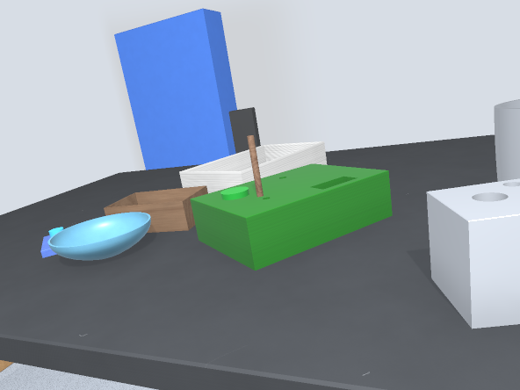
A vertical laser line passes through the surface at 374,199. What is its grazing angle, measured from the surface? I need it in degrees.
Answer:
0
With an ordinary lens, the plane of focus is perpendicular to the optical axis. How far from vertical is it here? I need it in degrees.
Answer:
14
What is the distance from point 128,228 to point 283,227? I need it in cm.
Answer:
26.7
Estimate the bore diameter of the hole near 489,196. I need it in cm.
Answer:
2.1
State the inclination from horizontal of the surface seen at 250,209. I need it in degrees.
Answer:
0
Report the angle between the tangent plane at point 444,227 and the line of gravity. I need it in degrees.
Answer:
0
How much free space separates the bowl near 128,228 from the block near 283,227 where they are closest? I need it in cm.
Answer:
6.1
